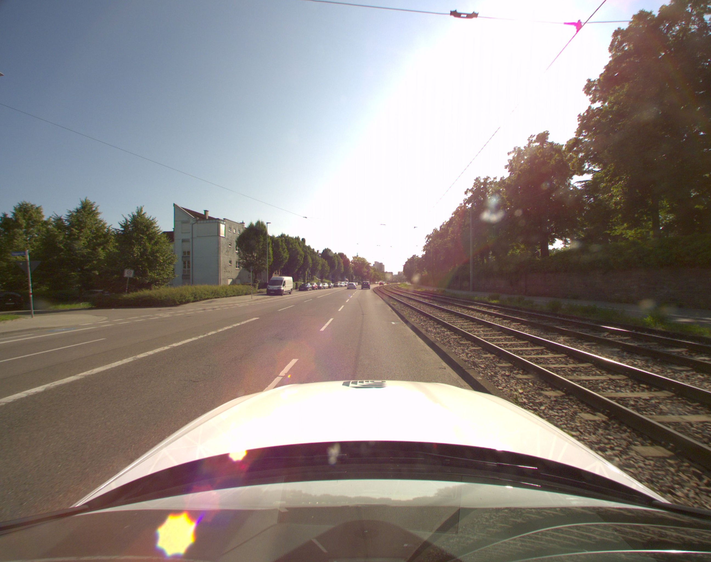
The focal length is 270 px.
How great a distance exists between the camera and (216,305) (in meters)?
22.0

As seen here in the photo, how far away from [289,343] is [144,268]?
2550 cm

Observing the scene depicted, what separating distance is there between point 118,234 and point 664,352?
33.6 metres

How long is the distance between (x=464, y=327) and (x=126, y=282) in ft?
89.6

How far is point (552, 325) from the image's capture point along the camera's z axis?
31.1ft

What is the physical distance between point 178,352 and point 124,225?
25440 millimetres

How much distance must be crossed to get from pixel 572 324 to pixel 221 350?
1127 centimetres

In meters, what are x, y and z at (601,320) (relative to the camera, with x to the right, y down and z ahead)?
(8.33, 1.40, 9.19)

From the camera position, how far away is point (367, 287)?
5498 centimetres

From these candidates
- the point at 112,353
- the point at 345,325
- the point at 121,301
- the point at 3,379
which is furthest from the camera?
the point at 121,301

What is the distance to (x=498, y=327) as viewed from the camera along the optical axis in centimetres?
882

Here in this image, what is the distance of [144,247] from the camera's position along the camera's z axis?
78.4 feet

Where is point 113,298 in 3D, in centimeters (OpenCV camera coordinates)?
(-1990, 152, 2140)

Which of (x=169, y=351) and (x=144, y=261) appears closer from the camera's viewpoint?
(x=169, y=351)

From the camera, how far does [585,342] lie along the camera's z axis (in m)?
6.76

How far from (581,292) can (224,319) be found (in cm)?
2062

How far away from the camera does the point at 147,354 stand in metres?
5.84

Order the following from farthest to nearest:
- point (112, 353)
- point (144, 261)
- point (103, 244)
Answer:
point (103, 244)
point (144, 261)
point (112, 353)

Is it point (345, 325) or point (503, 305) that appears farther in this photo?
point (503, 305)

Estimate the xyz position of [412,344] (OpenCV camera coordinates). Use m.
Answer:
(1.28, 1.58, 6.49)

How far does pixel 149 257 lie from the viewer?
24.2 meters

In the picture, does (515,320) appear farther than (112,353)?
Yes

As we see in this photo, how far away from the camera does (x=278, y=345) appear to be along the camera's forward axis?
258 inches
